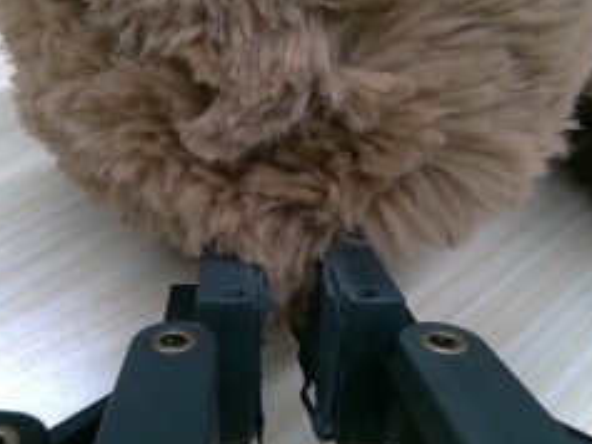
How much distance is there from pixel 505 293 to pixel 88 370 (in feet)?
0.366

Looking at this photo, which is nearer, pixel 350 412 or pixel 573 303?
pixel 350 412

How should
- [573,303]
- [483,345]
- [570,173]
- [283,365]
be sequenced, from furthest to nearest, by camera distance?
[570,173], [573,303], [283,365], [483,345]

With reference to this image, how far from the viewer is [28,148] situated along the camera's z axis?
176 mm

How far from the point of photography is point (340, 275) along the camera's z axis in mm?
85

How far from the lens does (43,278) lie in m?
0.141

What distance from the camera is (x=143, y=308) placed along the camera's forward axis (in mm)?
138

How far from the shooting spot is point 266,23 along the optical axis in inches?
3.10

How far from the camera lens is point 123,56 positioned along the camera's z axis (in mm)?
85

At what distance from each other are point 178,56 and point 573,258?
133 millimetres

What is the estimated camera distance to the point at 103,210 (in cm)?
16.0

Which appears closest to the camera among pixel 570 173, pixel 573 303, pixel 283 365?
pixel 283 365

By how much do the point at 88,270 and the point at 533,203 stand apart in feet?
0.451

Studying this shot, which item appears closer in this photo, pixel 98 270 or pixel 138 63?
pixel 138 63

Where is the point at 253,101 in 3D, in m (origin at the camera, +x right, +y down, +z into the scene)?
(-0.007, -0.018, 0.082)

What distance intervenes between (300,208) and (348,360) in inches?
1.07

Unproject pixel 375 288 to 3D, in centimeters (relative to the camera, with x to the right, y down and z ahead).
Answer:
(1.1, 1.0, 8.2)

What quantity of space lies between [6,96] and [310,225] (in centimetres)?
15.9

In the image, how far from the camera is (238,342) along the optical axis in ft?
0.257

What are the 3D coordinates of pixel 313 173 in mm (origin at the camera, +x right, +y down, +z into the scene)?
(3, -8, 91)

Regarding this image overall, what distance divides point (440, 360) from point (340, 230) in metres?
0.032

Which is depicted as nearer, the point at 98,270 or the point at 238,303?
the point at 238,303

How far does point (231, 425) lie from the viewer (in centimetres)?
8.0
